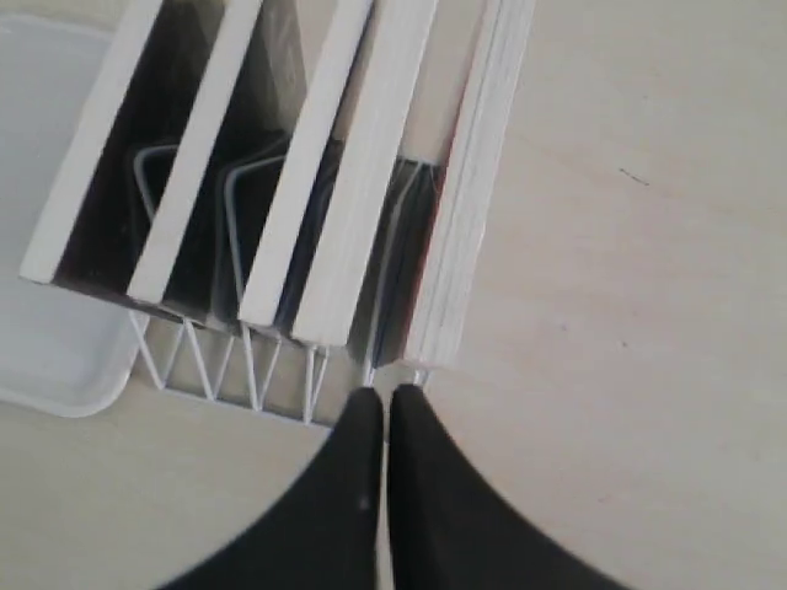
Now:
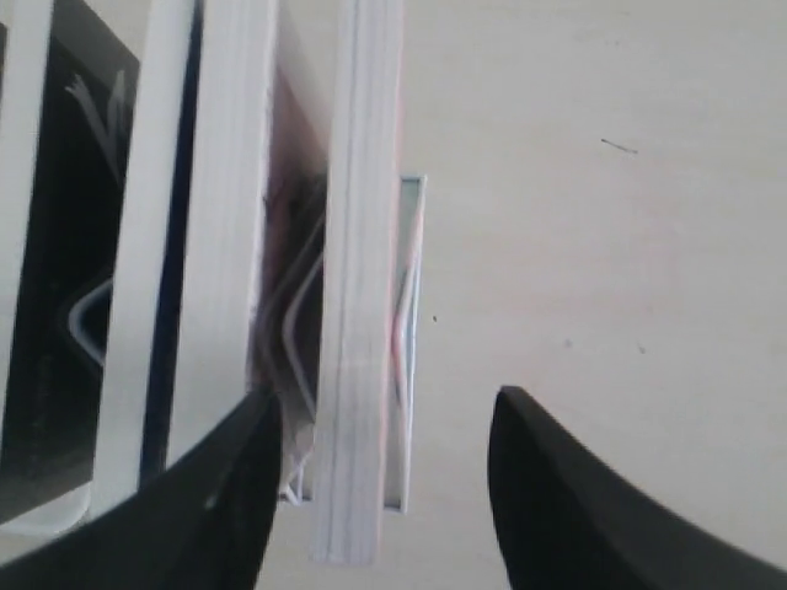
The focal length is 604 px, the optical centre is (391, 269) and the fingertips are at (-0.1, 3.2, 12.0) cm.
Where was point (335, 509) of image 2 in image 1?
[426, 333]
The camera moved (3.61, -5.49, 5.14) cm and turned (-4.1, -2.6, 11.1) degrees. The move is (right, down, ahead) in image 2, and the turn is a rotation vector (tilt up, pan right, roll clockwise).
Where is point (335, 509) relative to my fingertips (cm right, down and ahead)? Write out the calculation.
In image 1: (426, 333)
Lens distortion: small
With the camera's turn undone = (426, 333) rotated by (4.1, 2.6, -11.1) degrees = (461, 279)
Shift in y = 279 − 509 = -230 px
Pixels from centre = 279 − 269 = 10 px
Depth = (focal length × move down − pixels from centre × move ahead) / shift = (604 × (-5.49) − 10 × 5.14) / (-230) = (-3315.96 − 51.4) / (-230) = -3367.36 / (-230) = 14.6 cm
Right of the camera = (x − centre x) × depth / focal length = (335 − 391) × 14.6 / 604 = -1.4 cm
Down from the camera = (y − centre y) × depth / focal length = (509 − 269) × 14.6 / 604 = 5.8 cm
From the fingertips = (right, down, depth) − fingertips = (-1.4, 5.8, 14.6) − (-0.1, 3.2, 12.0) = (-1.3, 2.6, 2.6) cm
Between the fingers? no
